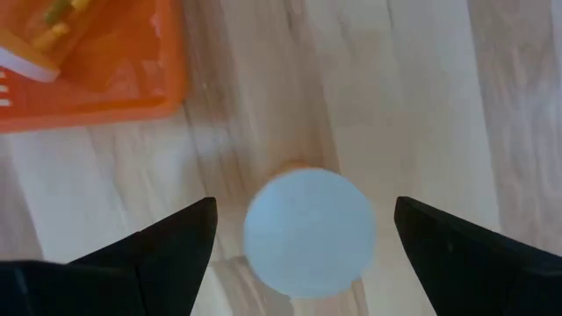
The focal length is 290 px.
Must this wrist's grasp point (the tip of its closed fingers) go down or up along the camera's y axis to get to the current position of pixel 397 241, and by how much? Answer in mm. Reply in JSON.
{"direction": "down", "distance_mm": 29}

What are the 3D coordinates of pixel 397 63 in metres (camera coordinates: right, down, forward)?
(0.063, -0.054, 0.157)

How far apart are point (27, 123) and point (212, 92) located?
0.095 metres

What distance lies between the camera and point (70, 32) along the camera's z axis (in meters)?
0.144

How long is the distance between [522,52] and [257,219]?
0.176 meters

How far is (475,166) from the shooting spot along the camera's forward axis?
164mm

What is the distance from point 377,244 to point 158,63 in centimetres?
15.9

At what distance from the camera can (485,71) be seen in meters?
0.159

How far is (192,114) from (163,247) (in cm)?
9.9

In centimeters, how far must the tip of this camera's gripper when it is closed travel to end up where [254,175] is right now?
5.8

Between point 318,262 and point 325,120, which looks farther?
point 325,120

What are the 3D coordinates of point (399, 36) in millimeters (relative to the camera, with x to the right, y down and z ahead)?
(64, -68, 155)

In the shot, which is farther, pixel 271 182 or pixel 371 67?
pixel 371 67

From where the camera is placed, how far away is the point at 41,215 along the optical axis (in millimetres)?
158

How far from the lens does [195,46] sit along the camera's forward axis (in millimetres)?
152

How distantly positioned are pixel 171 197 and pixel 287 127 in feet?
0.249

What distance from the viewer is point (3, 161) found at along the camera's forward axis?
15.5 cm

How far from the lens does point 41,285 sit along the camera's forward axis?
0.131 feet

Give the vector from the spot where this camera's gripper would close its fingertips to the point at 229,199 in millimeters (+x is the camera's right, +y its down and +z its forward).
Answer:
(-40, 3, 51)

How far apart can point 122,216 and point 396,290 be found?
0.166 metres

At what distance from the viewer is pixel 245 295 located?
166 millimetres

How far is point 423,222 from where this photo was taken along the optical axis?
87mm

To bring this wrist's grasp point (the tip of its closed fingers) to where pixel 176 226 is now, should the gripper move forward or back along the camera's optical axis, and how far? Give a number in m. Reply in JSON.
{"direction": "back", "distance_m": 0.029}

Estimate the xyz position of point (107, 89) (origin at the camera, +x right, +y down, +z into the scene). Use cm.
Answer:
(-9.4, -3.8, 15.1)
